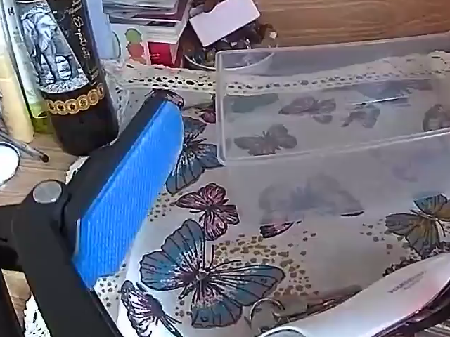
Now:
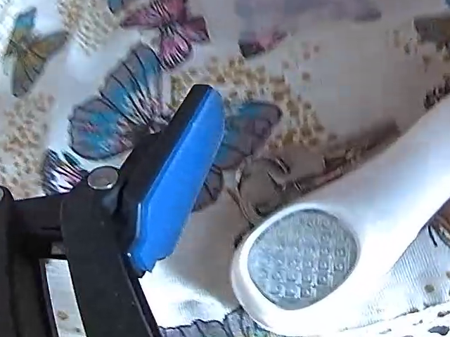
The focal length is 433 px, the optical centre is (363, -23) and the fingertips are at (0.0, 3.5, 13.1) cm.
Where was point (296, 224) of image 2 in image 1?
[280, 336]
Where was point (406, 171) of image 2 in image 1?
[352, 313]
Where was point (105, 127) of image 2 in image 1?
[165, 271]
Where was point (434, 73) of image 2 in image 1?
[394, 255]
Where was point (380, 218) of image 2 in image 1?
out of view
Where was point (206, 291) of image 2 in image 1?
out of view
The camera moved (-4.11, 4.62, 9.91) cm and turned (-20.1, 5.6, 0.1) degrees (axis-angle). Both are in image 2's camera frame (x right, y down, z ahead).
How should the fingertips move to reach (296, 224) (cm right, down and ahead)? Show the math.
Same point in image 1: (280, 336)
Lens distortion: too large to triangulate
Depth ≈ 11.5 cm
Right of the camera ≈ -2.0 cm
Down from the camera ≈ 7.5 cm
From the fingertips = (right, down, depth) − fingertips = (-2.0, 7.5, 11.5) − (0.0, 3.5, 13.1) = (-2.0, 4.0, -1.6) cm
Is that point where the fingertips would close? no
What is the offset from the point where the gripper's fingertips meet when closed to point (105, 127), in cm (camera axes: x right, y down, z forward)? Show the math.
Same point in image 1: (165, 271)
Lens distortion: too large to triangulate
Depth ≈ 15.9 cm
Right of the camera ≈ -11.4 cm
Down from the camera ≈ 6.7 cm
From the fingertips = (right, down, depth) − fingertips = (-11.4, 6.7, 15.9) − (0.0, 3.5, 13.1) = (-11.4, 3.2, 2.8) cm
Is that point where the fingertips would close? no
